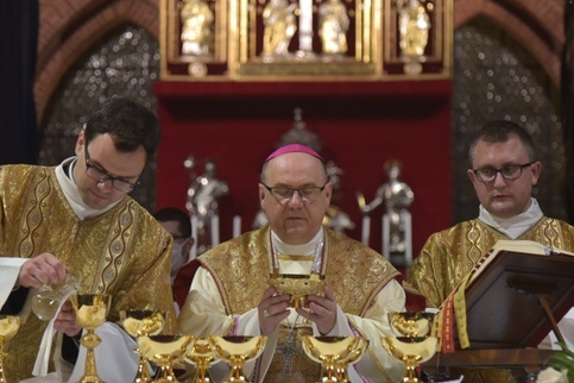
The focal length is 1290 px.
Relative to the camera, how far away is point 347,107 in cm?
950

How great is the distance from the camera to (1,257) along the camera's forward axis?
3.81 m

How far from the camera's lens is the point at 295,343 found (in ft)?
13.0

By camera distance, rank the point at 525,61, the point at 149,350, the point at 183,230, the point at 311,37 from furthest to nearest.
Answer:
1. the point at 525,61
2. the point at 311,37
3. the point at 183,230
4. the point at 149,350

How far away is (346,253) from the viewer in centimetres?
427

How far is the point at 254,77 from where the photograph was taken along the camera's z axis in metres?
8.44

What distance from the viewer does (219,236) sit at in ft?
30.8

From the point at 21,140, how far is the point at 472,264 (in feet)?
12.7

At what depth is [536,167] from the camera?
4.46m

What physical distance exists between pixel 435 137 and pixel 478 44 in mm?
1741

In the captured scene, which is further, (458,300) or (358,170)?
(358,170)

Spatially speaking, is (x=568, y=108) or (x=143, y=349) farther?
(x=568, y=108)

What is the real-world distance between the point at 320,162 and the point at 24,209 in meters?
0.96

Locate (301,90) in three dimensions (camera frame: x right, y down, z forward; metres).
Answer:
(0.10, -0.70, 8.97)

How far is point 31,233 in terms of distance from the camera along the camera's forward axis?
13.3 feet

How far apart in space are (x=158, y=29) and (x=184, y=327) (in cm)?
696

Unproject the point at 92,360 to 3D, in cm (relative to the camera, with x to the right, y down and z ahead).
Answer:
(-53, 46, 348)

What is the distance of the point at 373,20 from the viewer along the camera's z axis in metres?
8.40

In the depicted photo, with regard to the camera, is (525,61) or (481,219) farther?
(525,61)

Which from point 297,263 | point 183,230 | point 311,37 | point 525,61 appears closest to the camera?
point 297,263

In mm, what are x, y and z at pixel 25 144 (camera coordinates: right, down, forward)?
(-1550, -278, 7634)

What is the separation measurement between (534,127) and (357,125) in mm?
1843

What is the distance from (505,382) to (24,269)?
156 cm
